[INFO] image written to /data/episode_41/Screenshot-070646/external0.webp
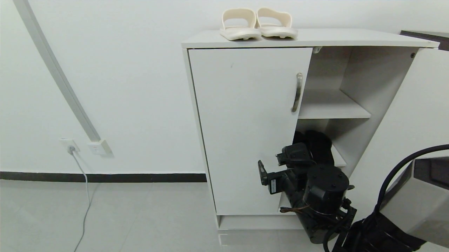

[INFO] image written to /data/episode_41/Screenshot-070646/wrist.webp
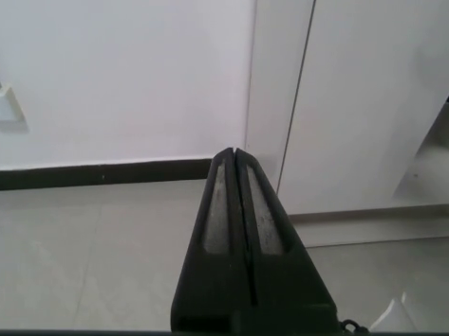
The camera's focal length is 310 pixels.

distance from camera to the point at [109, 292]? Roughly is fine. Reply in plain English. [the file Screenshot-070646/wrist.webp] Its depth is about 53 centimetres.
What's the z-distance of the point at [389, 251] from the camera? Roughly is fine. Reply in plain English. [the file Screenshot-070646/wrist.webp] 63 centimetres or so.
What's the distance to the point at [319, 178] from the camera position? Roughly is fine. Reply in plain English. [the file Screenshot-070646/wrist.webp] Roughly 48 centimetres from the viewpoint.
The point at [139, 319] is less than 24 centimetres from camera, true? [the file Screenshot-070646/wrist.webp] No.
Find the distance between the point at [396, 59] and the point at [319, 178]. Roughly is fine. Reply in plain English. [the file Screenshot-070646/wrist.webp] About 19 centimetres.
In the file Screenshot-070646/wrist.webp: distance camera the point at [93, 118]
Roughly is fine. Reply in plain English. The point at [93, 118] sits about 61 centimetres away.
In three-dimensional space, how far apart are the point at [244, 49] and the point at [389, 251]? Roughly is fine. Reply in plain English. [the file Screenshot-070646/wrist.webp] Looks like 49 centimetres.
